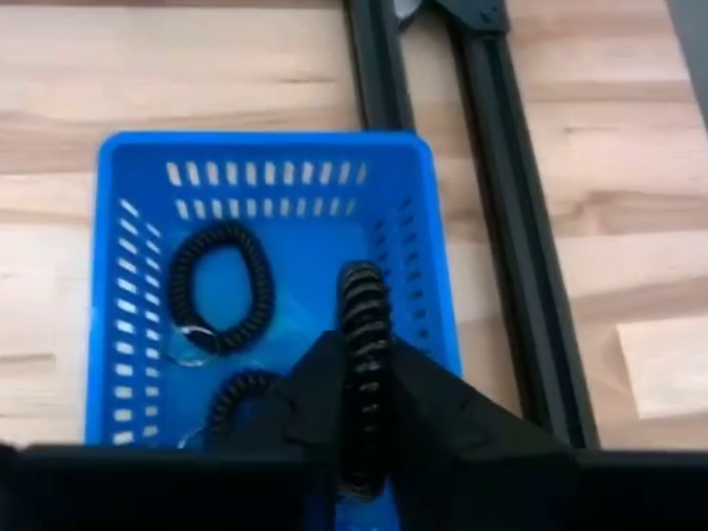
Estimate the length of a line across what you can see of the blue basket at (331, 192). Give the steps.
Physical span ≈ 11.4 cm
Opposite edges: (93, 289), (449, 289)
Span in the image = 449 − 93 = 356 px
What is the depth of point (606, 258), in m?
0.238
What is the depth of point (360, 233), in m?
0.218
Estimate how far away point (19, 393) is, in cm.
18.9
